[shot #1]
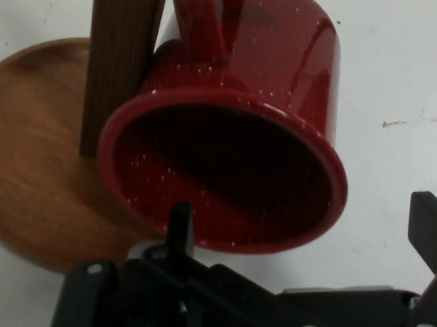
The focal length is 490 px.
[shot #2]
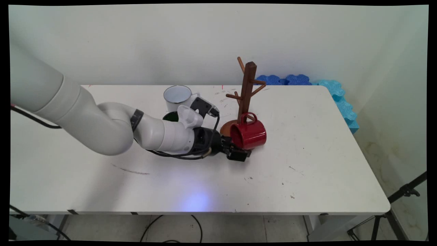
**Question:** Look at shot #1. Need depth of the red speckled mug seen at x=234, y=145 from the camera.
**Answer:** 24.6 cm.

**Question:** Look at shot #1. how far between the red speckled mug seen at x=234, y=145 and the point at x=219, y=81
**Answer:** 8.5 cm.

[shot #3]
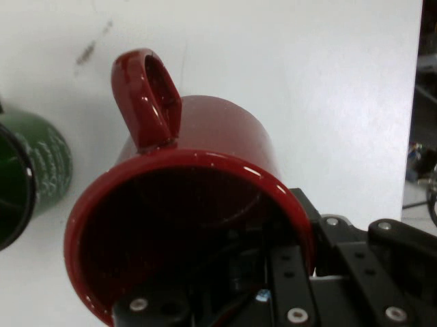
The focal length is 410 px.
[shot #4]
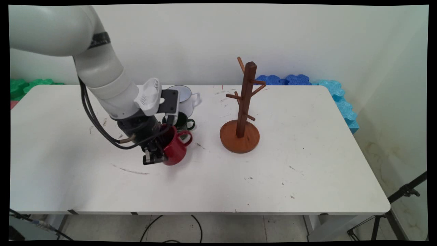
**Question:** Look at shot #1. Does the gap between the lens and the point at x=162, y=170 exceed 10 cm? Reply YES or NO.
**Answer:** YES.

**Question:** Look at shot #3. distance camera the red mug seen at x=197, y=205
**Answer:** 23.6 cm.

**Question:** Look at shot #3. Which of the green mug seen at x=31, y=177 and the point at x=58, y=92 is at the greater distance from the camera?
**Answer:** The point at x=58, y=92.

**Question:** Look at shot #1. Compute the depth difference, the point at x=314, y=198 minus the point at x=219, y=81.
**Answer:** 4.2 cm.

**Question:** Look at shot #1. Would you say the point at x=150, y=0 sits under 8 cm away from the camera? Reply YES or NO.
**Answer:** NO.

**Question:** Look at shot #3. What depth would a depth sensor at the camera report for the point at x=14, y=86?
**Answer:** 30.1 cm.

